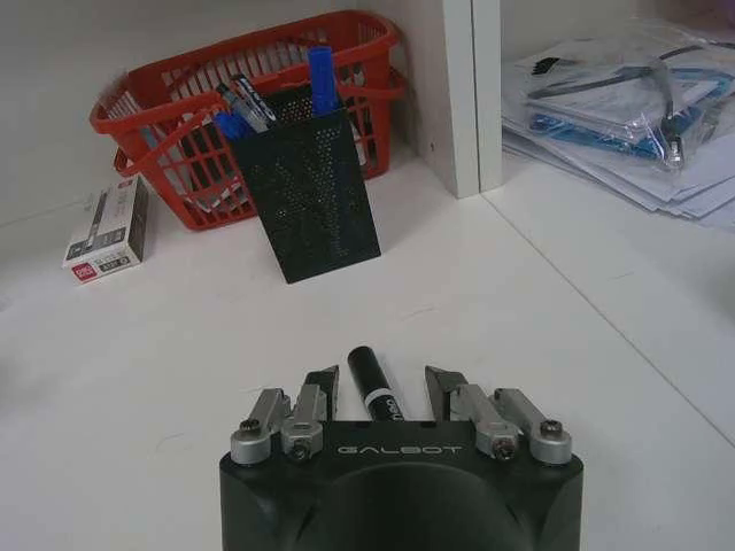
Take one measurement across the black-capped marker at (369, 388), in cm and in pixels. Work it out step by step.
True size ≈ 1.5 cm
Edges: (359, 393), (386, 380)
Size in pixels = sqrt((386 - 359)^2 + (393 - 380)^2) = 30 px
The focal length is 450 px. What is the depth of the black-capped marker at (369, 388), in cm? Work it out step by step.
Distance = focal length * true size / size in pixels = 450 * 1.5 / 30 = 22.5 cm
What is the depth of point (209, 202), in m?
0.384
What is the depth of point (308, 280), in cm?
32.1
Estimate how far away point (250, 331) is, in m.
0.293
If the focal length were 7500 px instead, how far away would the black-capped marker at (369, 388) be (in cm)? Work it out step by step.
Distance = focal length * true size / size in pixels = 7500 * 1.5 / 30 = 375.0 cm
